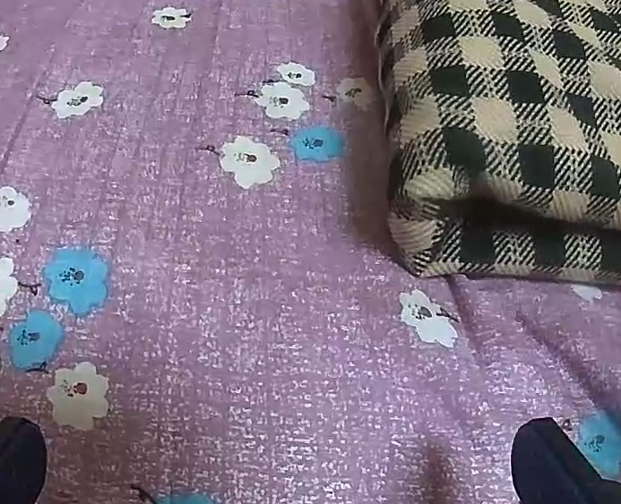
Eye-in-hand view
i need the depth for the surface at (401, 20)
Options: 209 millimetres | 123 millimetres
209 millimetres
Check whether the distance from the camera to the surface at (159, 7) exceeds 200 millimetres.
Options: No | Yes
Yes
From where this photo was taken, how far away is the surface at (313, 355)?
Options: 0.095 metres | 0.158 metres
0.158 metres
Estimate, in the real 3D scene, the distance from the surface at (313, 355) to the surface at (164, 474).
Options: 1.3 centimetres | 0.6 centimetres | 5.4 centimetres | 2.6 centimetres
5.4 centimetres
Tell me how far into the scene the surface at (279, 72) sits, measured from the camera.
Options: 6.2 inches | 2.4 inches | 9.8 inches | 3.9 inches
9.8 inches
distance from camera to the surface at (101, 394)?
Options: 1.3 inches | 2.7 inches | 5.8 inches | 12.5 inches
5.8 inches
